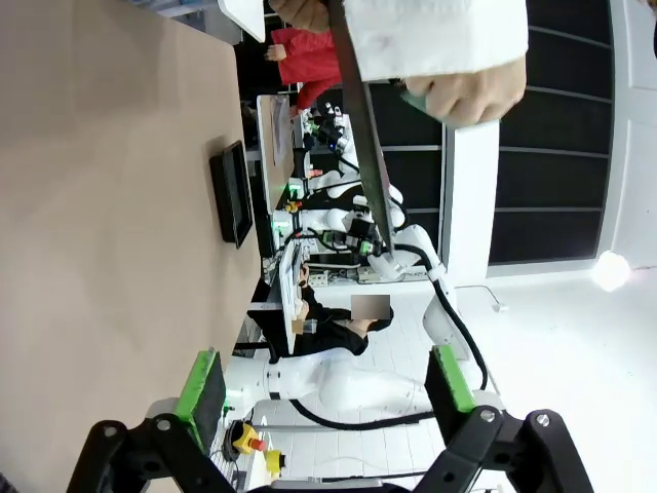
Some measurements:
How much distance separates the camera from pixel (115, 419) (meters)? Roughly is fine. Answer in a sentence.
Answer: Pixel (115, 419) is at a depth of 0.28 meters.
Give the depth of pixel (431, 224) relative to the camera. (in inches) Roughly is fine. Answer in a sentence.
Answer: The distance from the camera to pixel (431, 224) is 197 inches.
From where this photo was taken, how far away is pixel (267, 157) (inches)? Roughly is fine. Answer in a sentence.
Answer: The depth of pixel (267, 157) is 68 inches.
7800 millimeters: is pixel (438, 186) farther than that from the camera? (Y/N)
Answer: N
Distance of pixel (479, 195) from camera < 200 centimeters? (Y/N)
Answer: N
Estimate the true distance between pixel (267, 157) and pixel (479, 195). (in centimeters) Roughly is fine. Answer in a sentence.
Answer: From pixel (267, 157) to pixel (479, 195) it is 367 centimeters.
